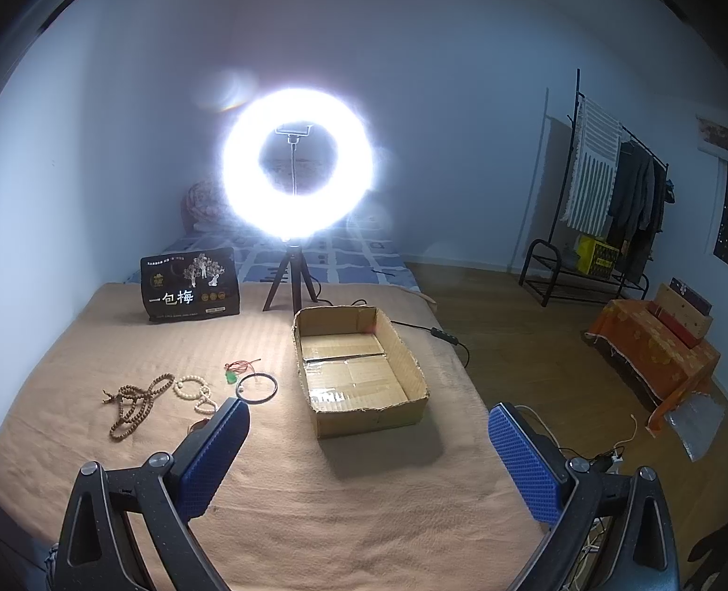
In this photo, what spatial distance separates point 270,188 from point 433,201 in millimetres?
1538

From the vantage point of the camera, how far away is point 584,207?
1.482 metres

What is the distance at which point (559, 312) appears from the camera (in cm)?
159.3

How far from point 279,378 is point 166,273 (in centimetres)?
36.3

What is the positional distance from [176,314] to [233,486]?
1.413ft

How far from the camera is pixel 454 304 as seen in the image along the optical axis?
1.529 meters

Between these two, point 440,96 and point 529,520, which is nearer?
point 529,520

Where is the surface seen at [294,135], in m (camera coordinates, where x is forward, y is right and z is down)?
(0.463, -0.128, -0.298)

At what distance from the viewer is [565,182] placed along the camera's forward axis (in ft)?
4.750

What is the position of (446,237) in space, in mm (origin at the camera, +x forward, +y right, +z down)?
(1976, 586, -419)

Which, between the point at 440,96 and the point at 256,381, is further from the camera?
the point at 440,96

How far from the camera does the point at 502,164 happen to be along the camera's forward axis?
1.736 meters

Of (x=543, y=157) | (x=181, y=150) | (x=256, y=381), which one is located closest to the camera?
(x=256, y=381)

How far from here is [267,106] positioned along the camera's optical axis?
1.365ft

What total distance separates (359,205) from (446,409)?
1584 mm

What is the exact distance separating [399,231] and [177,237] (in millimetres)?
1373

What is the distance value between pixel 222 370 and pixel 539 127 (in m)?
2.384

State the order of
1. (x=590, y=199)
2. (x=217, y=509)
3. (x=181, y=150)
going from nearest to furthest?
(x=217, y=509) < (x=181, y=150) < (x=590, y=199)

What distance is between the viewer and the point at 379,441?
37.2 centimetres

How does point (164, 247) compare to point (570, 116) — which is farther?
point (570, 116)

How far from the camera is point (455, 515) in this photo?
26.9cm

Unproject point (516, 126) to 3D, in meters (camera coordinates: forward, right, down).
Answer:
(1.598, 1.078, -1.232)

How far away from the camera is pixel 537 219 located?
195.2cm
